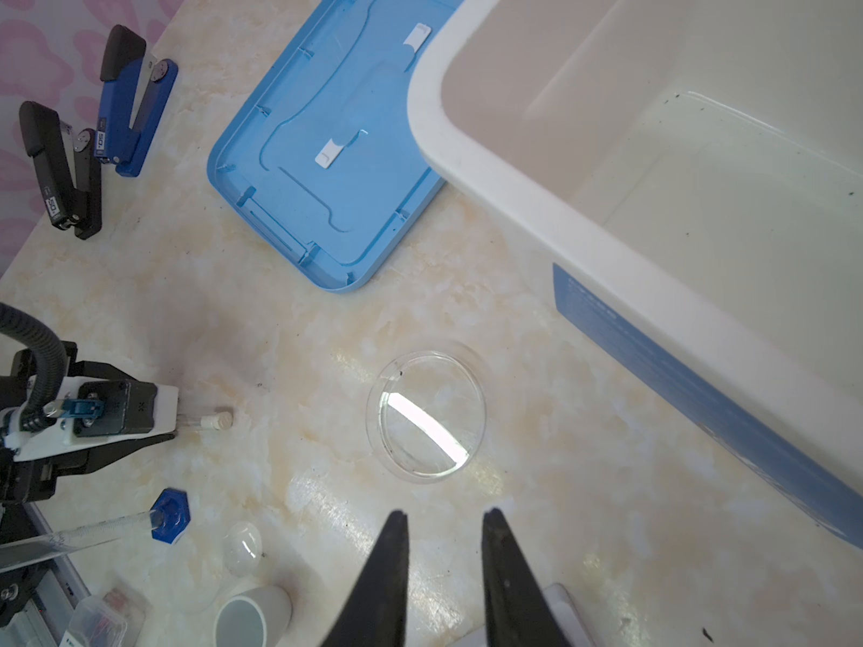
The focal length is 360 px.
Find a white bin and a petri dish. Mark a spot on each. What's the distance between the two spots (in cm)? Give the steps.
White bin: pixel (709, 158), depth ≈ 26.2 cm
Petri dish: pixel (424, 410), depth ≈ 28.3 cm
Offset in the image plane ≈ 27.1 cm
Depth offset = 28.3 - 26.2 = 2.1 cm
Straight-line distance = √(offset in the image plane² + depth offset²) = √(27.1² + 2.1²) = 27.2 cm
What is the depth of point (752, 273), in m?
0.24
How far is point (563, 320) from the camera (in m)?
0.27
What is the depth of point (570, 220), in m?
0.11
